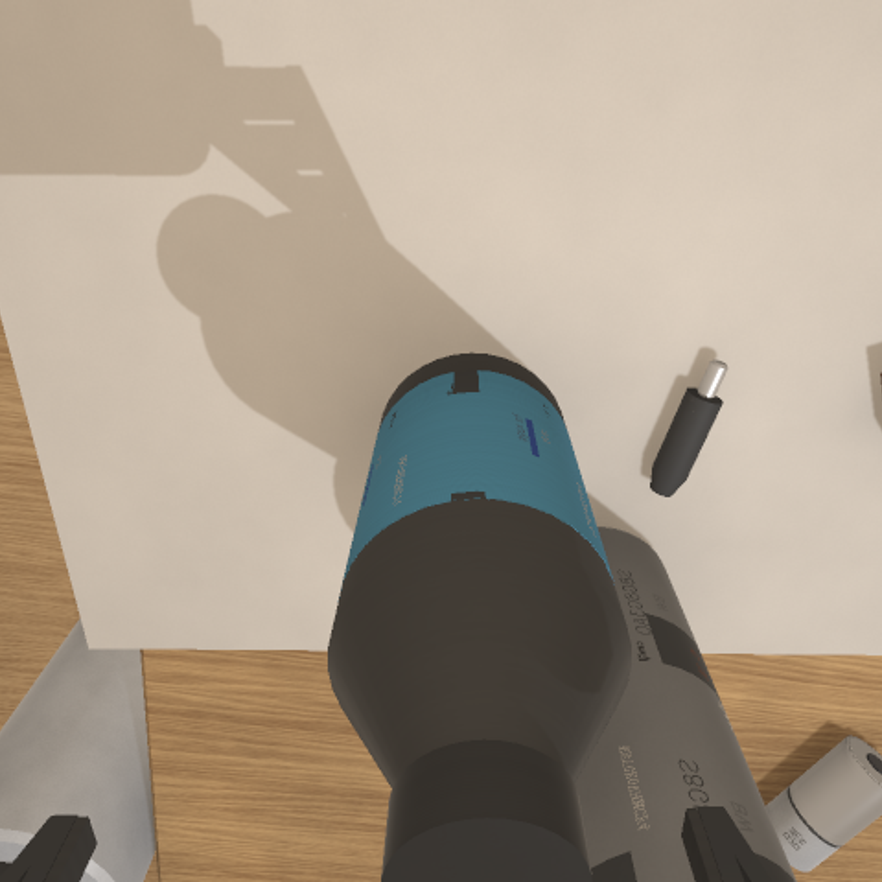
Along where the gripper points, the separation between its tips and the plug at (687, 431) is 12.4 centimeters.
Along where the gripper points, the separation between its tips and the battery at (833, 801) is 11.3 centimeters.
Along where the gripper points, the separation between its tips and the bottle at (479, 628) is 2.1 centimeters.
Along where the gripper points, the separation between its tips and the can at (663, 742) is 4.2 centimeters.
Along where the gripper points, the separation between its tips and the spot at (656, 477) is 12.7 centimeters.
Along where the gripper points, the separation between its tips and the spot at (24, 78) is 13.7 centimeters.
